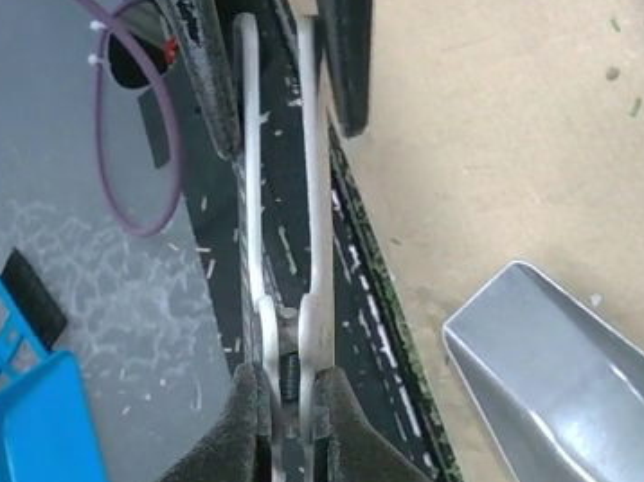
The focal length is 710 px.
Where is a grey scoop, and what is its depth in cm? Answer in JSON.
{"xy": [596, 428], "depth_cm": 32.7}
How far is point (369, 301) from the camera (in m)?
0.408
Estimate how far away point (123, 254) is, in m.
0.528
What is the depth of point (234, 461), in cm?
9.3
